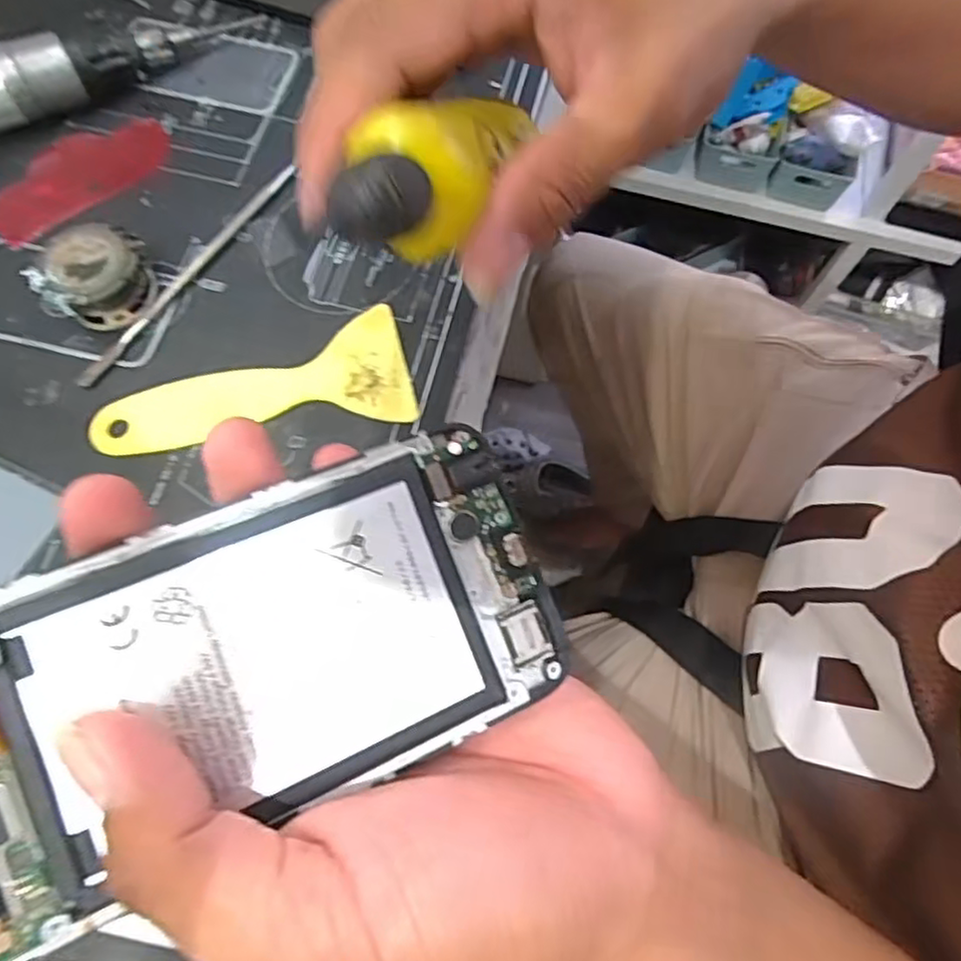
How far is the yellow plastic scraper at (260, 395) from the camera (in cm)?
27.9
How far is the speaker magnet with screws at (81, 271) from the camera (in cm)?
27.9
